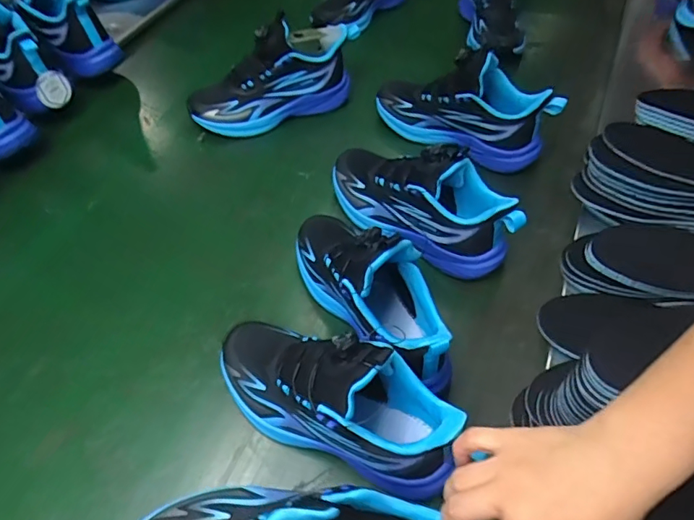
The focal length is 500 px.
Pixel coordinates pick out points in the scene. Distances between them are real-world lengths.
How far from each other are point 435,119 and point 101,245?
458 mm

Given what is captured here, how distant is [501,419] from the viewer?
510mm

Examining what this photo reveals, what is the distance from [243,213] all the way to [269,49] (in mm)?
239

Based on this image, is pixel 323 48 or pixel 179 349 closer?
pixel 179 349

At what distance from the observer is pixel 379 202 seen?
1.921 ft

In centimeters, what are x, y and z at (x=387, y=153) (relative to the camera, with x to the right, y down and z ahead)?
(5.9, -15.6, 72.9)

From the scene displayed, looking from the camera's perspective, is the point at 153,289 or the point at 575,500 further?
the point at 153,289

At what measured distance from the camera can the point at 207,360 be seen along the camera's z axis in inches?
20.38

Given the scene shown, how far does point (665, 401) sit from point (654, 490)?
47mm

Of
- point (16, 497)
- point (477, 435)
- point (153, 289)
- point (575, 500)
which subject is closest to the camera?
point (575, 500)

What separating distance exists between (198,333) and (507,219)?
1.137 ft

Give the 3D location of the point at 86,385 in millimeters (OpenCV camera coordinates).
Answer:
(-264, 127, 505)

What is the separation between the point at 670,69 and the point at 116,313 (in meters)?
1.049

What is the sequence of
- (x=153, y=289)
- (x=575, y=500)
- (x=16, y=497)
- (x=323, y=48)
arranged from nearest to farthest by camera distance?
(x=575, y=500), (x=16, y=497), (x=153, y=289), (x=323, y=48)

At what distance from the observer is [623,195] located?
56.9 cm

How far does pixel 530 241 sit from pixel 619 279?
138 mm

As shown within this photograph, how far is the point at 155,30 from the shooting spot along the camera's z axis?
3.150 ft

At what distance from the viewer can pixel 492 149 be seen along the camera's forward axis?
2.180 ft

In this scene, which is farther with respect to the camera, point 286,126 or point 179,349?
point 286,126

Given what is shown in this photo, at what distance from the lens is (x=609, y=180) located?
0.573 meters

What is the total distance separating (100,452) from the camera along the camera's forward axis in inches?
18.45

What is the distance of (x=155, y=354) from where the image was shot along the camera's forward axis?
20.60 inches

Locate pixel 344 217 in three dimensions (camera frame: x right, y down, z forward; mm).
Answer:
(-3, -54, 635)
